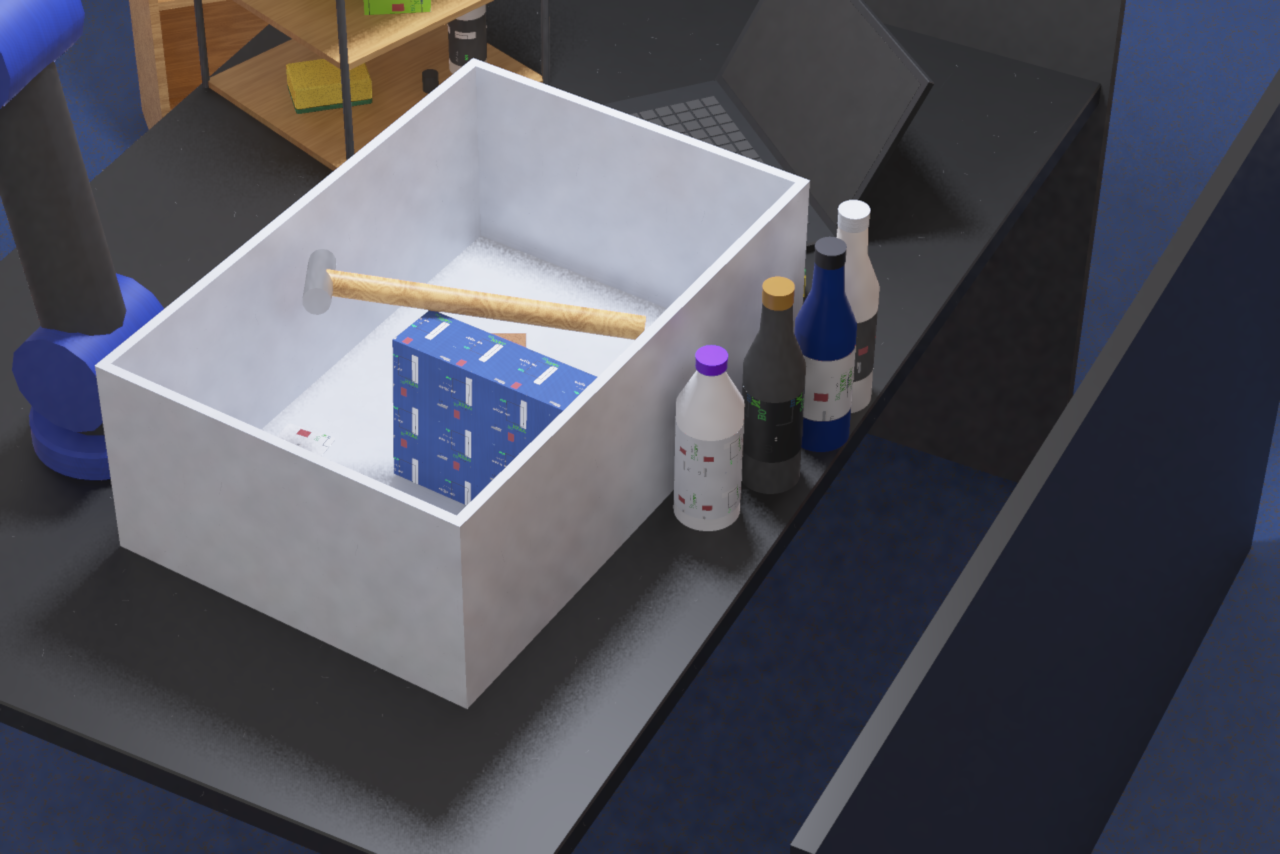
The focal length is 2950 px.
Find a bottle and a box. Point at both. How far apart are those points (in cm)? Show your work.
Bottle: at (708, 445), depth ≈ 276.0 cm
Box: at (470, 403), depth ≈ 276.8 cm
Difference in the image plane ≈ 22.6 cm
Depth difference = 276.8 - 276.0 = 0.8 cm
Distance = √(difference in the image plane² + depth difference²) = √(22.6² + 0.8²) = 22.6 cm
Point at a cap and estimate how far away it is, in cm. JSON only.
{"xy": [430, 80], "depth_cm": 336.9}
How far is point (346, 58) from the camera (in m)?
3.150
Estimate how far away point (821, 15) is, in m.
3.257
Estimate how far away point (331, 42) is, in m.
3.196
